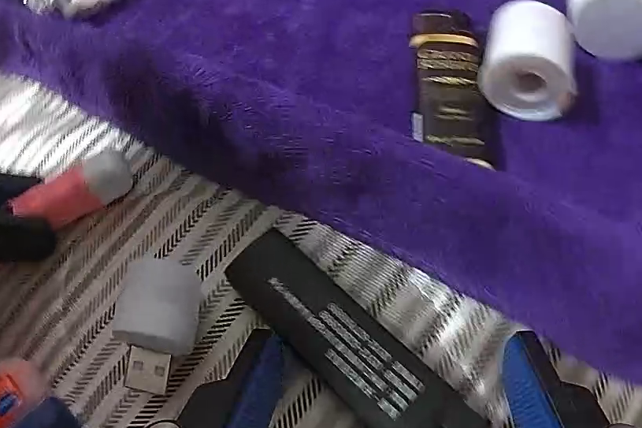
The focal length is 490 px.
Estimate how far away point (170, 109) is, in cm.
13.7
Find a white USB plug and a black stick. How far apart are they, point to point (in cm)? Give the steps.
White USB plug: at (156, 311), depth ≈ 10.9 cm
Black stick: at (361, 351), depth ≈ 11.4 cm
Offset across the image ≈ 5.2 cm
Depth offset = 11.4 − 10.9 = 0.5 cm
Straight-line distance = √(offset across the image² + depth offset²) = √(5.2² + 0.5²) = 5.2 cm
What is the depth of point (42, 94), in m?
0.18
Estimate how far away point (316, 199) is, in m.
0.13
